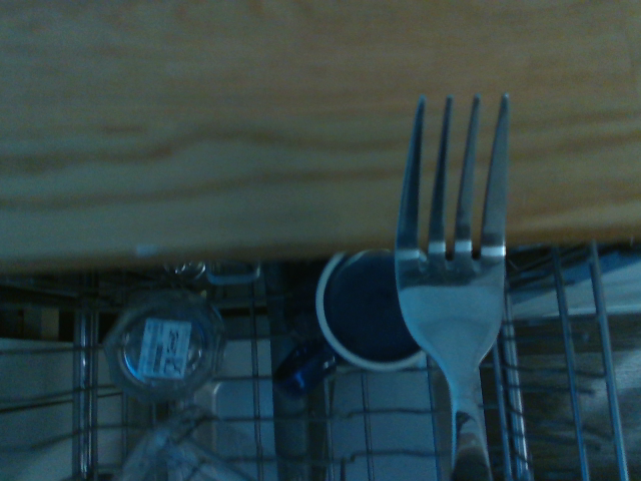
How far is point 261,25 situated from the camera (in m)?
0.21

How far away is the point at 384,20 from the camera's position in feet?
0.68

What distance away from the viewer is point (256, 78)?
0.676 feet

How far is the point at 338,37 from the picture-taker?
0.682 ft

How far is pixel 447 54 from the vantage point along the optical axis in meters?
0.20

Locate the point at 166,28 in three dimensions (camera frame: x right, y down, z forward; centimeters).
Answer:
(-5.3, -7.1, 21.1)

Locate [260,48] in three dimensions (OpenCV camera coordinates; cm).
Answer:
(-2.1, -6.4, 20.8)

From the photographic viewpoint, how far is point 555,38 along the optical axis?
0.671ft

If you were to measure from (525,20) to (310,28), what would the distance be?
72 millimetres

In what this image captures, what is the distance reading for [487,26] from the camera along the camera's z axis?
0.677ft

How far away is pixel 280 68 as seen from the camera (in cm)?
20.6

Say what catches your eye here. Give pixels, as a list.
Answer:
- glass jar (165,346)
